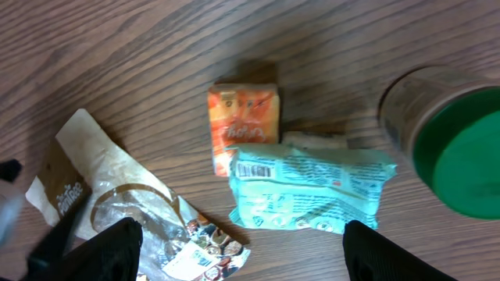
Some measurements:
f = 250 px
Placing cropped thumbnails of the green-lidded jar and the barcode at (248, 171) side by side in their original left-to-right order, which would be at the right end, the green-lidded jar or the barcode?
The green-lidded jar.
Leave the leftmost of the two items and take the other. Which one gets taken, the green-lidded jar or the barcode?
The green-lidded jar.
